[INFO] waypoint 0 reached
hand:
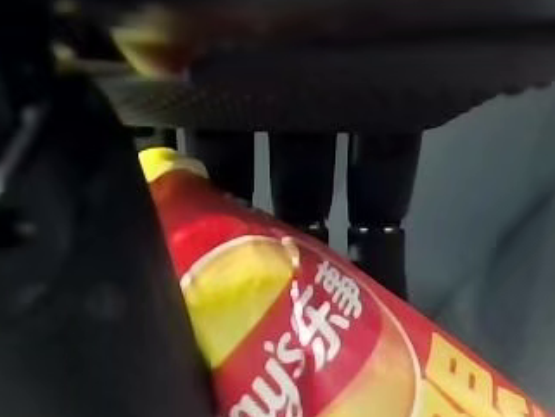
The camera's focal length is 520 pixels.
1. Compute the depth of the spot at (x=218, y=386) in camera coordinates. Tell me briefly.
Roughly 2.9 inches.
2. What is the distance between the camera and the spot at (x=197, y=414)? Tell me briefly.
Maybe 2.7 inches.
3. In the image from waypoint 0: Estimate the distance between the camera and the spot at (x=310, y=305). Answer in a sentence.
Its depth is about 3.2 inches.
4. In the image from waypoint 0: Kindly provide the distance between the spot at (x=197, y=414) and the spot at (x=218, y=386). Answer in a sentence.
I'd say 0.3 inches.
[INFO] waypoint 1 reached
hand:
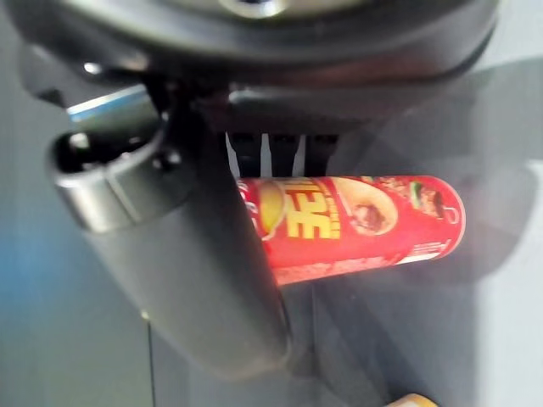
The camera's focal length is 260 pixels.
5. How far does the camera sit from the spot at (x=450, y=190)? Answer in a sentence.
It's 5.4 inches away.
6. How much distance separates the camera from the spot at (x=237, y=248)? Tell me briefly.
2.5 inches.
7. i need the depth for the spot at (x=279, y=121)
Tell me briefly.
Roughly 2.4 inches.
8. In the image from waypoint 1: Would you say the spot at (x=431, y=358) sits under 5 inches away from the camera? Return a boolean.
false
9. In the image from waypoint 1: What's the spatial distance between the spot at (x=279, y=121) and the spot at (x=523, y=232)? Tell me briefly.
Around 6.6 inches.
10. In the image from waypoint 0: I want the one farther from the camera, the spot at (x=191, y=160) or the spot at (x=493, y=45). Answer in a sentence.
The spot at (x=191, y=160) is deeper.
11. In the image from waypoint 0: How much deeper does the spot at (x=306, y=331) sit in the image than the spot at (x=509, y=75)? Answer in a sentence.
Depth difference is 0.8 inches.
